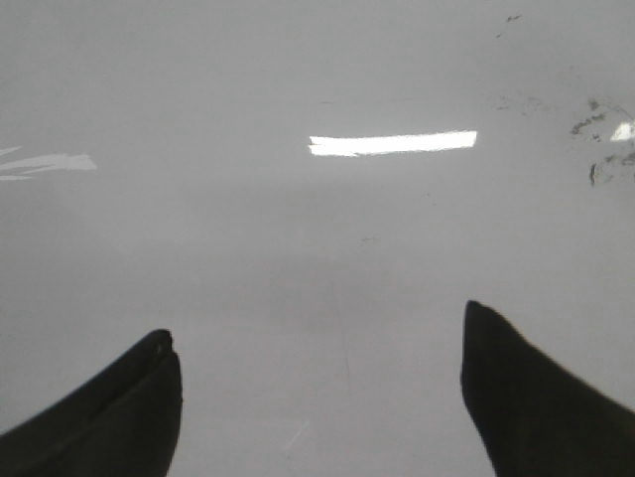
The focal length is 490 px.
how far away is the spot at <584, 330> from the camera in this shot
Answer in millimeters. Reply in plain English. The camera's distance to the spot at <584, 330> comes out to 355 mm.
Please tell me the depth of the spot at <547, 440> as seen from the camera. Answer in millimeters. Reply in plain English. The distance from the camera to the spot at <547, 440> is 79 mm.
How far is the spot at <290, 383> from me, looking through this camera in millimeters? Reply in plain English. From the lens, the spot at <290, 383> is about 375 mm away.
